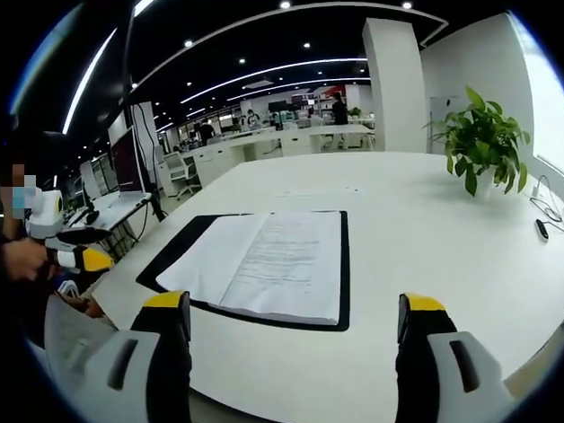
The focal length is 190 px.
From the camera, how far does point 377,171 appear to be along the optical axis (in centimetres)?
70.5

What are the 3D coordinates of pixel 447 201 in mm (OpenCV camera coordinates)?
(496, -33, 409)

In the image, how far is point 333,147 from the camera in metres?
4.612

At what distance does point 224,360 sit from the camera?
7.47 inches

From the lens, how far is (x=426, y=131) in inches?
79.97

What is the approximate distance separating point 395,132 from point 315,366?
2887 millimetres

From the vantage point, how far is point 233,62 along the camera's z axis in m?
3.564

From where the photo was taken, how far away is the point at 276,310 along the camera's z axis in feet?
0.802

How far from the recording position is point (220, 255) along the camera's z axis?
1.286 ft

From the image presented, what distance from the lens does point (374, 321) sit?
0.206m

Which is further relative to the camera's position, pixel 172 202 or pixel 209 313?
pixel 172 202

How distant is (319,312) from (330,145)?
4.896 m

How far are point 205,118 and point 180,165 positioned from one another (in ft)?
11.288

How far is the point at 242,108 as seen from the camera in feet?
18.015

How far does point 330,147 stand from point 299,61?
2571 mm

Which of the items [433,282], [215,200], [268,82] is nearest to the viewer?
[433,282]

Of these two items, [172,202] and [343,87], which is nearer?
[172,202]

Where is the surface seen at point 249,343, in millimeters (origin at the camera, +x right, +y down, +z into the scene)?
(-47, 181, 213)

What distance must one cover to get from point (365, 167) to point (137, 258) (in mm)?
937

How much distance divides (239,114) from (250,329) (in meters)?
6.464

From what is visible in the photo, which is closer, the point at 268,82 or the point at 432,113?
the point at 432,113

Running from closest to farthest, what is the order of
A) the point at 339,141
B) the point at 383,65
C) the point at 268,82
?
the point at 383,65, the point at 339,141, the point at 268,82

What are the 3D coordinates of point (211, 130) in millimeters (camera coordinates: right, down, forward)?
(-2003, -2276, 4751)
